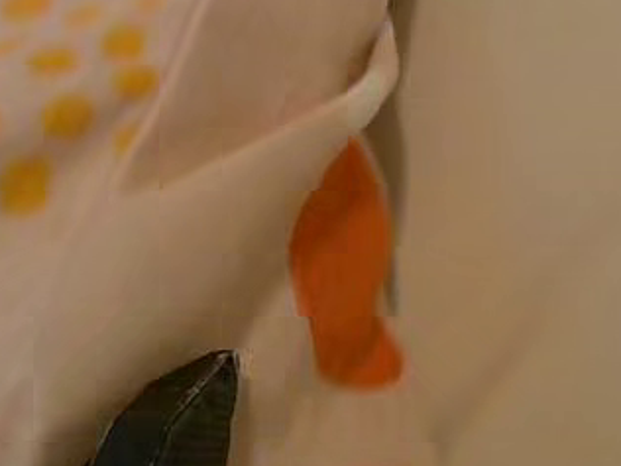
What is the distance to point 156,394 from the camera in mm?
94

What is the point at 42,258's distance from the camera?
13.0 cm

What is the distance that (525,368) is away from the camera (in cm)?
15.6

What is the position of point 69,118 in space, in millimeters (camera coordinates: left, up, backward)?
(40, 19, -143)

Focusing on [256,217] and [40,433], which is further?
[256,217]

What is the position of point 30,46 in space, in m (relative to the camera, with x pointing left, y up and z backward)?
(0.050, 0.034, -0.154)

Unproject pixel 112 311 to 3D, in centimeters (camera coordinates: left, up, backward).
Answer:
(2.4, -1.0, -10.0)

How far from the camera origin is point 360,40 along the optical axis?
169 millimetres

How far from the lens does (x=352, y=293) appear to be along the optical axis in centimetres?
14.0

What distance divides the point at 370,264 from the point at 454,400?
0.036 metres

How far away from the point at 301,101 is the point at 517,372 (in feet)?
0.222

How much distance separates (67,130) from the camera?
0.142 m

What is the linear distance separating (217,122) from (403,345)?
65 mm

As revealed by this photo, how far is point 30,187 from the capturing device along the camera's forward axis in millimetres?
137

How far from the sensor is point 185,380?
98 mm

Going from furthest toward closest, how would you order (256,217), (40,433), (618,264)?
(618,264) → (256,217) → (40,433)

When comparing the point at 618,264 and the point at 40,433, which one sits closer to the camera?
the point at 40,433

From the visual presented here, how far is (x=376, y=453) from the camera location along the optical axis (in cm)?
12.6

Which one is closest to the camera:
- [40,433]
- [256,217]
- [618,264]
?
[40,433]

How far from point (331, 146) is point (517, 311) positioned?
5.7cm

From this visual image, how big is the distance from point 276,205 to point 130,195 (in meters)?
0.022
